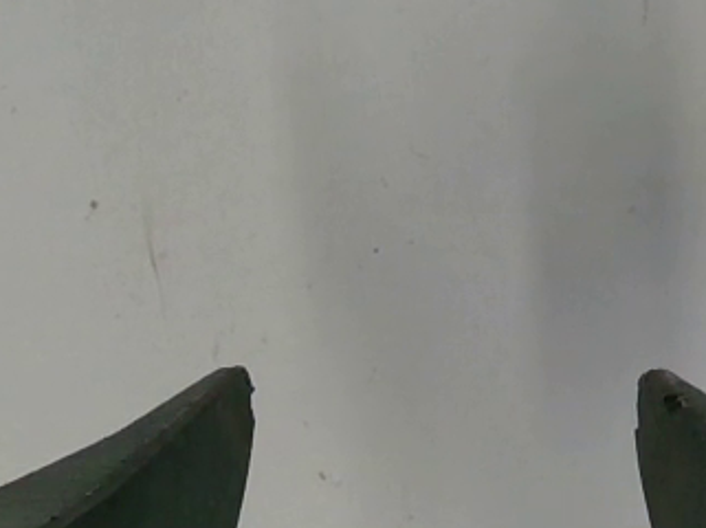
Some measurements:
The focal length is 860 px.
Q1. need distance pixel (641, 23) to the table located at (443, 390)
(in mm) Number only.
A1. 142

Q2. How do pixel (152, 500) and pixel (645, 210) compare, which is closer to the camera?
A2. pixel (152, 500)

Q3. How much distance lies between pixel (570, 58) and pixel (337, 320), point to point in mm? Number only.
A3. 125

